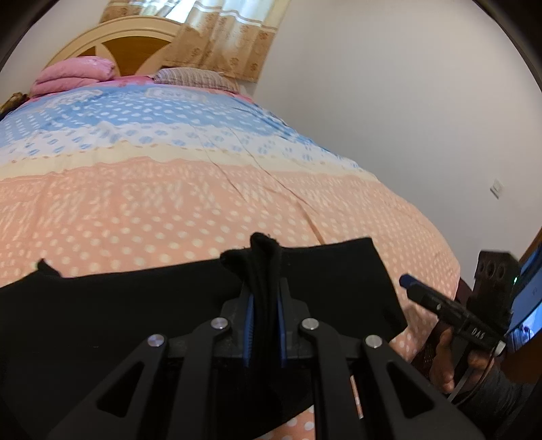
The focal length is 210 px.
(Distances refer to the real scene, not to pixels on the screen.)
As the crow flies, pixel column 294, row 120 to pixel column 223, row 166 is 1697 millimeters.
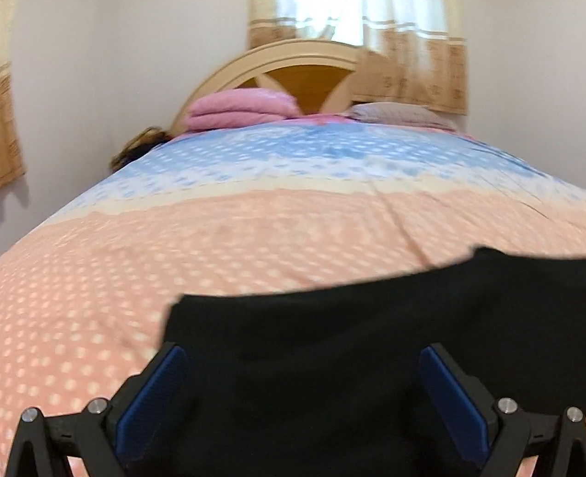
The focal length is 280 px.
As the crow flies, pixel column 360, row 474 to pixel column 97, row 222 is 473 millimeters.
